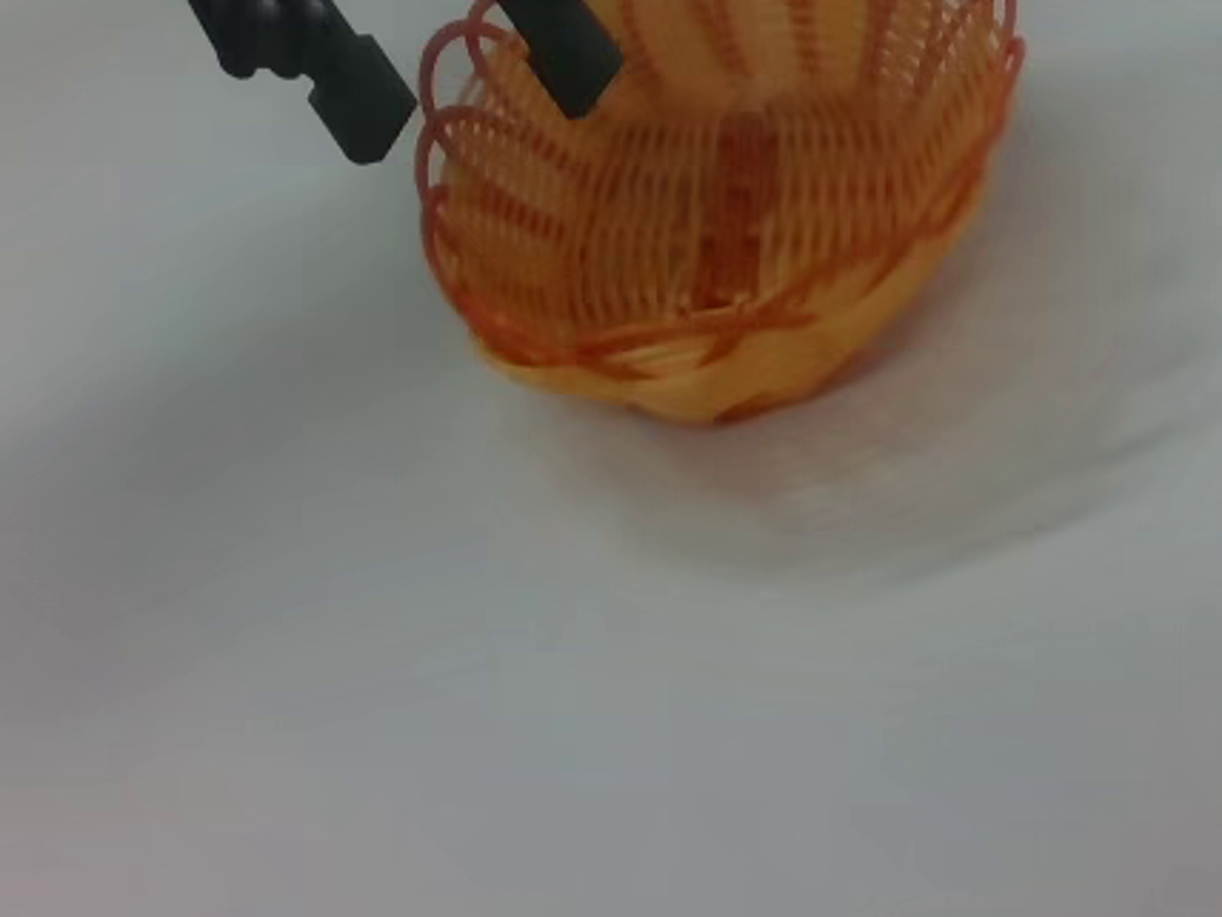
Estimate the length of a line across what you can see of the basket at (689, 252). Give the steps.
Physical size ≈ 14.0 cm
Edges: (425, 229), (1011, 91)
Apparent size = sqrt((1011 - 425)^2 + (229 - 91)^2) = 602 px
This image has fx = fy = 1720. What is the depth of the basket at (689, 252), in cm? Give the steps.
Depth = focal length * physical size / apparent size = 1720 * 14.0 / 602 = 40.0 cm
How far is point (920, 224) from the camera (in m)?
0.370
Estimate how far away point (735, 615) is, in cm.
32.2
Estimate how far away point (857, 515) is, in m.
0.337
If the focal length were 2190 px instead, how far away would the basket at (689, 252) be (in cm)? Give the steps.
Depth = focal length * physical size / apparent size = 2190 * 14.0 / 602 = 50.9 cm
